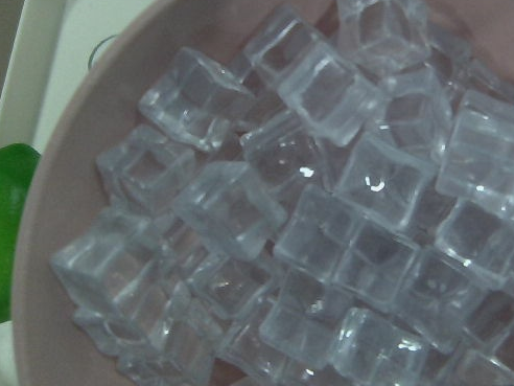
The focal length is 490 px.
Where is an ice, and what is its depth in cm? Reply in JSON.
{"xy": [193, 103], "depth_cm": 14.6}
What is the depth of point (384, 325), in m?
0.149
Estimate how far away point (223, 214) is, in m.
0.145
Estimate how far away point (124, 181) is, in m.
0.143
